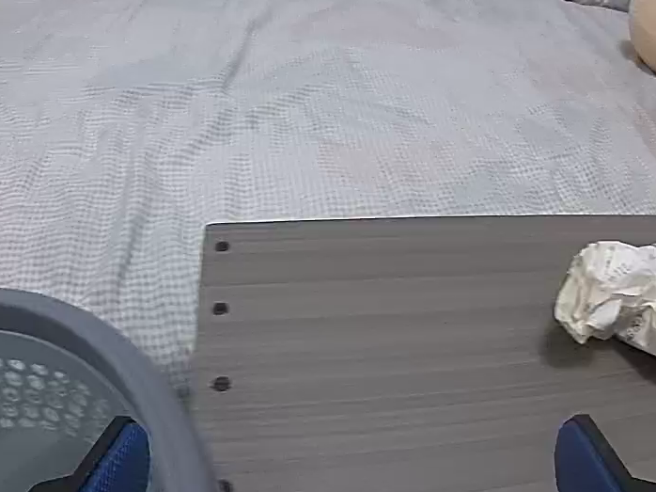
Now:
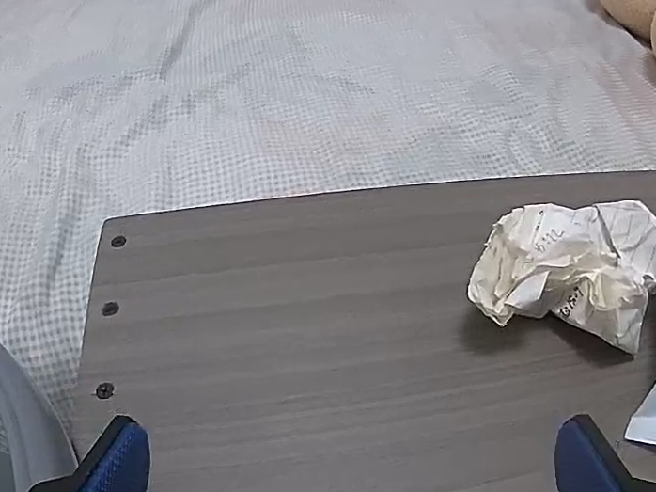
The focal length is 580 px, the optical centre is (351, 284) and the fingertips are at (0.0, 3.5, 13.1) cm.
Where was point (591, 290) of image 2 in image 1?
[653, 317]
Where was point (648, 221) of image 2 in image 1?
out of view
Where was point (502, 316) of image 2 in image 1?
[581, 335]
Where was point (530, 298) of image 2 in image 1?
[606, 321]
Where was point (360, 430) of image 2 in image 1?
[462, 426]
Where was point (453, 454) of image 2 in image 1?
[540, 450]
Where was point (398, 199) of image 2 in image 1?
[478, 228]
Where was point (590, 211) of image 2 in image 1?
[651, 249]
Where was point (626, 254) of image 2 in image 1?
out of view
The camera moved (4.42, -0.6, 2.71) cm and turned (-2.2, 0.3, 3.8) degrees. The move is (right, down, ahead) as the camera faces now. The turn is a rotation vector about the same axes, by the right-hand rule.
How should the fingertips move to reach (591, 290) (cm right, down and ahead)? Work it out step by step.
In image 1: (653, 317)
Lens distortion: too large to triangulate
Depth: about 21.2 cm
Right of the camera: about 9.3 cm
Down from the camera: about 0.2 cm
Offset = (right, down, depth) - fingertips = (9.3, 0.2, 21.2) - (0.0, 3.5, 13.1) = (9.3, -3.3, 8.1) cm
If I closed now, would that point be between the fingertips? no
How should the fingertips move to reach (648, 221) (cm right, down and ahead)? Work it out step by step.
In image 1: out of view, so can't triangulate
Depth: about 21.7 cm
Right of the camera: about 12.3 cm
Down from the camera: about -2.6 cm
Offset = (right, down, depth) - fingertips = (12.3, -2.6, 21.7) - (0.0, 3.5, 13.1) = (12.3, -6.1, 8.6) cm
If I closed now, would that point be between the fingertips? no
